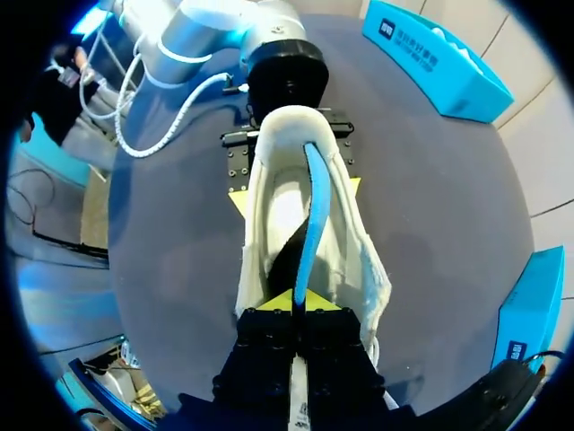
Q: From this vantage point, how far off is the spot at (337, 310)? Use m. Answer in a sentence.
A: Seen from the camera, the spot at (337, 310) lies at a depth of 0.087m.
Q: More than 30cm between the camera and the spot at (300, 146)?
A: no
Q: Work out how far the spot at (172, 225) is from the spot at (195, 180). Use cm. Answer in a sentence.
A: The vector from the spot at (172, 225) to the spot at (195, 180) has a length of 6.4cm.
